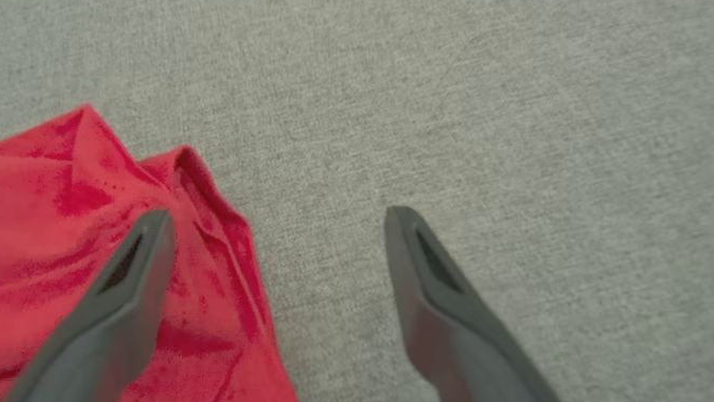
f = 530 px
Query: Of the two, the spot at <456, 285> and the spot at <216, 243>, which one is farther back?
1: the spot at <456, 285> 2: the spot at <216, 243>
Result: 2: the spot at <216, 243>
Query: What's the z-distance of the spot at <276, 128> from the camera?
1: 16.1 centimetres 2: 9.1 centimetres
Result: 1: 16.1 centimetres
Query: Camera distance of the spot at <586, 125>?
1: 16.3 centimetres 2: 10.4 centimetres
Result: 1: 16.3 centimetres
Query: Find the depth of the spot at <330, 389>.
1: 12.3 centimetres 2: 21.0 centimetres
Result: 1: 12.3 centimetres
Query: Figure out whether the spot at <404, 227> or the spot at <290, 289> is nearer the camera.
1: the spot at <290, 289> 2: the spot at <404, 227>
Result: 2: the spot at <404, 227>
